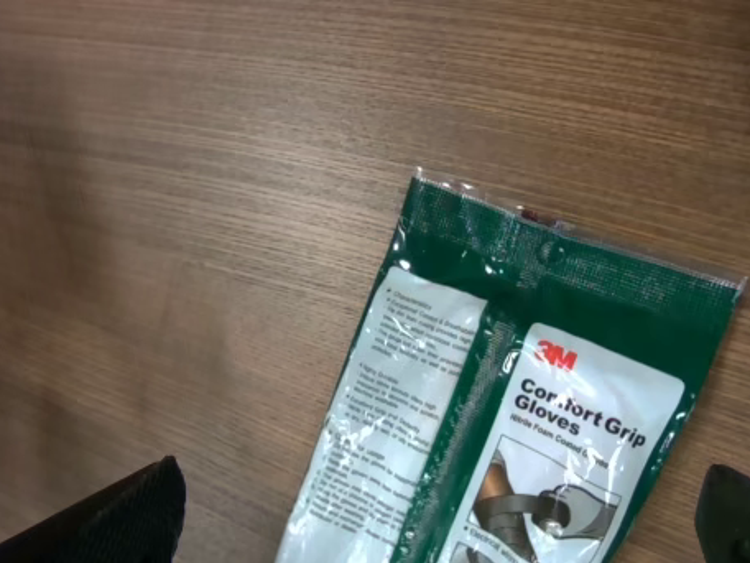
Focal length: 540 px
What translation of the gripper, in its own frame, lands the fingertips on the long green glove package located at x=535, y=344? Right 0.037 m, down 0.034 m, forward 0.112 m.
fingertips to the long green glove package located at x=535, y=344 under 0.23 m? Yes.
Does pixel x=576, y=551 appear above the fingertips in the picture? No.
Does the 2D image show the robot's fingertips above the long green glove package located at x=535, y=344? No.
